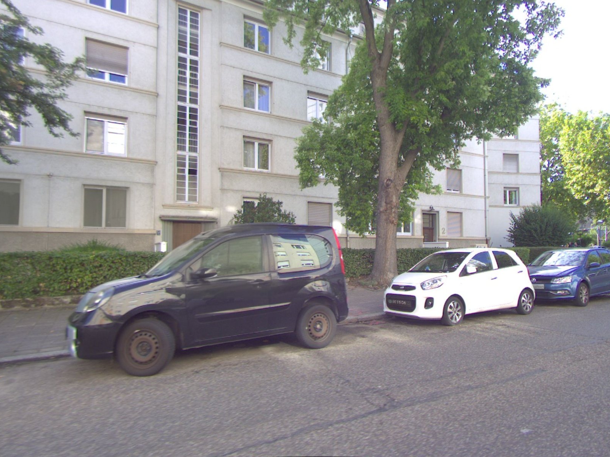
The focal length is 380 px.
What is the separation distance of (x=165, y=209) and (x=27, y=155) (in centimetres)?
531

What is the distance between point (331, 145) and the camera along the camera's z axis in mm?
12269

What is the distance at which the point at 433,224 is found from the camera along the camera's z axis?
25557 millimetres

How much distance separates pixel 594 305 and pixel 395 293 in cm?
516

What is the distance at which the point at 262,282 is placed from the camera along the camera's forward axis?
5167 millimetres

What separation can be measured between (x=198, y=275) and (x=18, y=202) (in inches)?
554

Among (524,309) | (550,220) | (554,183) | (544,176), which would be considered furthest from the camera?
(544,176)

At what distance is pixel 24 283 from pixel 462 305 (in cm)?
957

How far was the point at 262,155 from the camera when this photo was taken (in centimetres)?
2003

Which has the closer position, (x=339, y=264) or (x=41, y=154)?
(x=339, y=264)

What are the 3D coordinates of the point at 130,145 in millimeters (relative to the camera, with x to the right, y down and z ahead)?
(-7550, -3468, 16598)

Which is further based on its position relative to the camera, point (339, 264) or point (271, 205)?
point (271, 205)

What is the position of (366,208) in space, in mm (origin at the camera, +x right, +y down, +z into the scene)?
(2363, -724, 14302)

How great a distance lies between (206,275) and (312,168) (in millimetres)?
8634

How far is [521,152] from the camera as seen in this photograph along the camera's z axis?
34.6 m

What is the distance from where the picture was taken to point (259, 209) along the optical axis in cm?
1658

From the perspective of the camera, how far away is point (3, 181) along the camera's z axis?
14650mm

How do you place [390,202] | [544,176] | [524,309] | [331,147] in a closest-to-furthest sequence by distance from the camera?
1. [524,309]
2. [390,202]
3. [331,147]
4. [544,176]

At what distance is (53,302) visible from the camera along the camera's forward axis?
8.94m

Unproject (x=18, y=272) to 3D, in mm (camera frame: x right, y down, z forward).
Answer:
(-6507, 969, 8758)

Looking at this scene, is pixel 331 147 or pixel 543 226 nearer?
pixel 331 147

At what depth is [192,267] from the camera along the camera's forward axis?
15.3 feet

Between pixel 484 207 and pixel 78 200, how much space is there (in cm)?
2604
